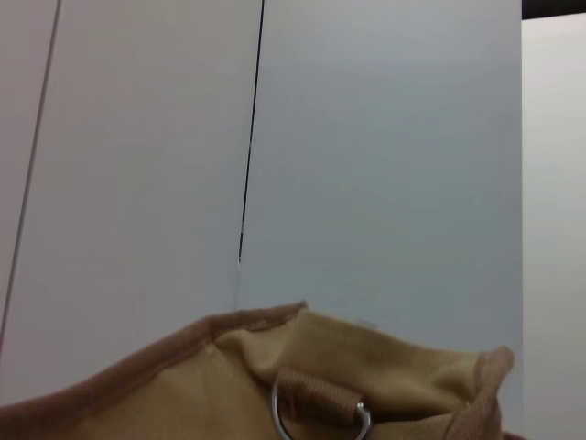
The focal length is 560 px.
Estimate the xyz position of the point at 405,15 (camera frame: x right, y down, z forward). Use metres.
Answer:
(0.186, -0.326, 0.885)

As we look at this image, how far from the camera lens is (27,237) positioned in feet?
1.715

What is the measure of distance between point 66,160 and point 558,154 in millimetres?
1228

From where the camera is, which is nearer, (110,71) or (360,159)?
(110,71)

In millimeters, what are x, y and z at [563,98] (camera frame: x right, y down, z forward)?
(689, -309, 1405)

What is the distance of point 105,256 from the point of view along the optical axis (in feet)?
2.032

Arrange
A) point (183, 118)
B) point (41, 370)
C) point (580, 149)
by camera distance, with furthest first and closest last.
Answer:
point (580, 149) → point (183, 118) → point (41, 370)

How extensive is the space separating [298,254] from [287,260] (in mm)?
20

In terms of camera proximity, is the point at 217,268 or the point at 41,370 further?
the point at 217,268

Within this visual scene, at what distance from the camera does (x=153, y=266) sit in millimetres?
695

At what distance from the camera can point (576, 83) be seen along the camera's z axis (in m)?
1.395

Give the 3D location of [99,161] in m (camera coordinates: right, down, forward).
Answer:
(-0.202, -0.065, 0.604)

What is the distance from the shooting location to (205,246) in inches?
31.45

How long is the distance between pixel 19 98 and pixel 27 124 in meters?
0.023

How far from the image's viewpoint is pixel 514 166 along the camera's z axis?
0.788 metres

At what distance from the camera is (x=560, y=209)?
1.375 meters

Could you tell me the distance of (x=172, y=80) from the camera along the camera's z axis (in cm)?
71.8

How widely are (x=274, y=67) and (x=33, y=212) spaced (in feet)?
1.714

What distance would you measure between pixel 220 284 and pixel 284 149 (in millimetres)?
240

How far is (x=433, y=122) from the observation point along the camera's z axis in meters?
0.836

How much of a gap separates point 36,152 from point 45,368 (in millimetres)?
209

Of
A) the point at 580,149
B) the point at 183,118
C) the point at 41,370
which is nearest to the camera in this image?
the point at 41,370

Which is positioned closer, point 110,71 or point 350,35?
point 110,71
